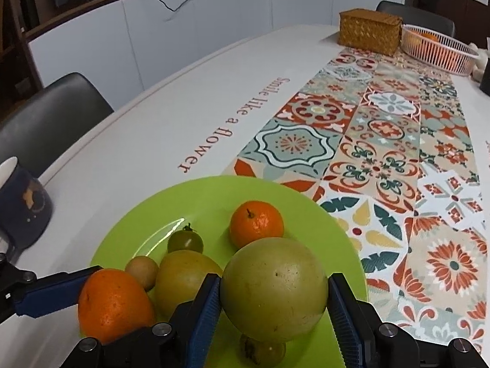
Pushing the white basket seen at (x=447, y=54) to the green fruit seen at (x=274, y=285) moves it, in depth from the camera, closer
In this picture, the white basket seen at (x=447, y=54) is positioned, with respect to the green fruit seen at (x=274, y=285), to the right.
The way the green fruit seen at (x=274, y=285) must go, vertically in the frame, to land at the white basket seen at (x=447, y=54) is up.
